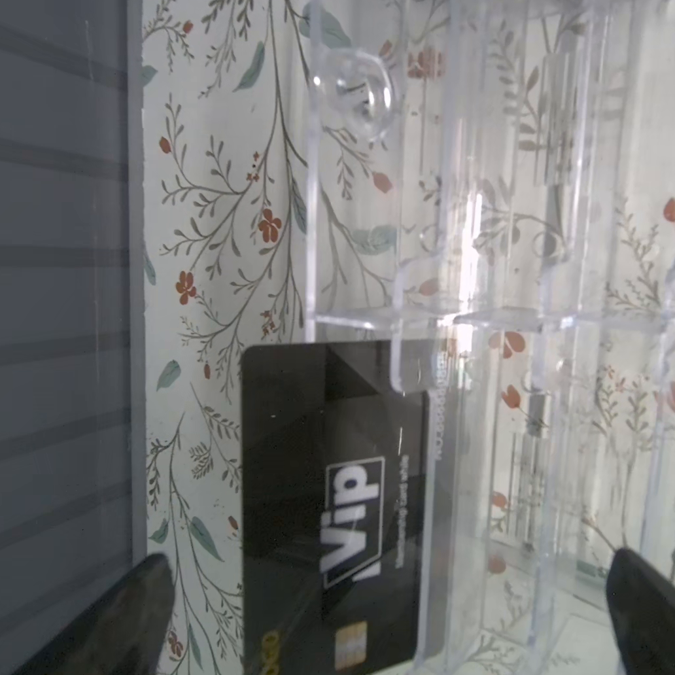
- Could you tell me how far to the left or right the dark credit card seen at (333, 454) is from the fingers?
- Best guess: 1.3 cm to the left.
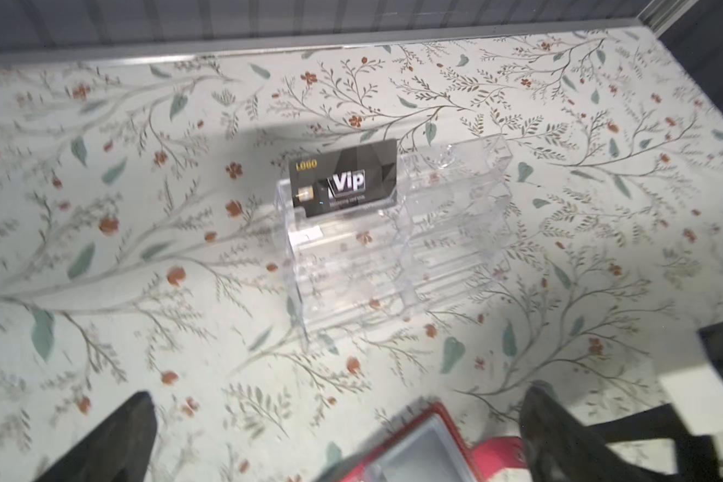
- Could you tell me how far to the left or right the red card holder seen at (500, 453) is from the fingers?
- Best guess: 13.1 cm to the right.
